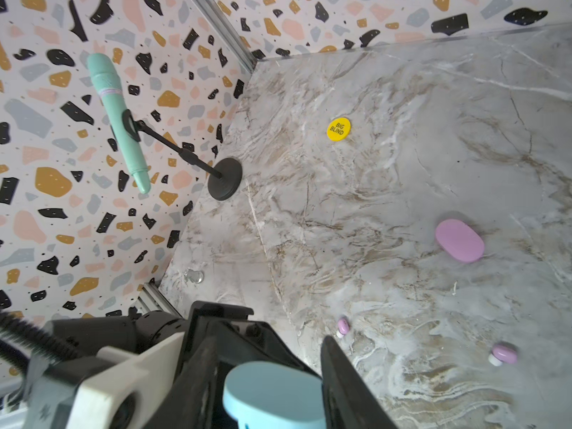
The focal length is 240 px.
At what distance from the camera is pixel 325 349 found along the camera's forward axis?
87 millimetres

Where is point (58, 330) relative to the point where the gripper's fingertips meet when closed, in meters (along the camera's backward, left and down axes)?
(-0.077, 0.166, 0.034)

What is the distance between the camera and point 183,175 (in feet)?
2.345

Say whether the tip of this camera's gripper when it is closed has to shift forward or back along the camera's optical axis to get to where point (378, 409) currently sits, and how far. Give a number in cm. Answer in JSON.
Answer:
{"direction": "back", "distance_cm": 3.1}

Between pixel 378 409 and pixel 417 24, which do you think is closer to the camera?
pixel 378 409

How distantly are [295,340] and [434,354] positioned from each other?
0.212 metres

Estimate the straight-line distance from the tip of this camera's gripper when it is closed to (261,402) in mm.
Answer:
39

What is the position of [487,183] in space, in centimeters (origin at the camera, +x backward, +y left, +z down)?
(-37.1, -29.2, -4.2)

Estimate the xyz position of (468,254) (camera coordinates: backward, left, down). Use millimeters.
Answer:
(-338, -241, 49)

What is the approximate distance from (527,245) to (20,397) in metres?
0.596

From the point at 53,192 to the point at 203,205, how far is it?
330 mm

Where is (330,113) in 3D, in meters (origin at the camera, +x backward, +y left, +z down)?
(-0.544, -0.098, -0.213)

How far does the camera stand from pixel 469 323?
1.101 feet

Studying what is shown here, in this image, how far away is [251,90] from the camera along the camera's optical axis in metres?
0.714

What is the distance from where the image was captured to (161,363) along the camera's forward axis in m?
0.154

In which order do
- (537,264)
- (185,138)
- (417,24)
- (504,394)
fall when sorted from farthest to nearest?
1. (185,138)
2. (417,24)
3. (537,264)
4. (504,394)

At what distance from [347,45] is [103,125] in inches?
23.96

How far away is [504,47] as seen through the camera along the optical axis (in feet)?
1.356

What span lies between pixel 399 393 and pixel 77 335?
0.391 meters

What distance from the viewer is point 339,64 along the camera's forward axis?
573mm

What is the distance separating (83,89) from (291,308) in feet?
2.017

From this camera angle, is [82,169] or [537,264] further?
[82,169]

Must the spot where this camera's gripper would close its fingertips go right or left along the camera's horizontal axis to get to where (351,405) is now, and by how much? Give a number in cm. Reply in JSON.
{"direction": "right", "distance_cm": 2.5}

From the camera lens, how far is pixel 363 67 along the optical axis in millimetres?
537

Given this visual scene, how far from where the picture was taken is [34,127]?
17.46 inches

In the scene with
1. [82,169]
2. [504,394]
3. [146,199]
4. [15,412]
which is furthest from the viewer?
[146,199]

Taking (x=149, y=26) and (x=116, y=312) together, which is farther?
(x=116, y=312)
